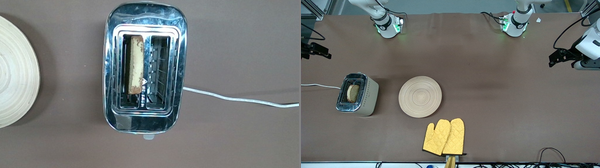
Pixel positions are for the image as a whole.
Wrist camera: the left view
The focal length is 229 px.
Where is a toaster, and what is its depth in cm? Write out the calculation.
Position in the image: (145, 67)
Edges: (140, 133), (147, 2)
Apparent span = √((147 − 140)² + (133 − 2)²) = 131 px
Physical span ≈ 24.8 cm
Depth = focal length × physical span / apparent span = 229 × 24.8 / 131 = 43.4 cm
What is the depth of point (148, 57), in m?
0.435
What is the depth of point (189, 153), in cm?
66.8
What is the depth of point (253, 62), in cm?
60.0
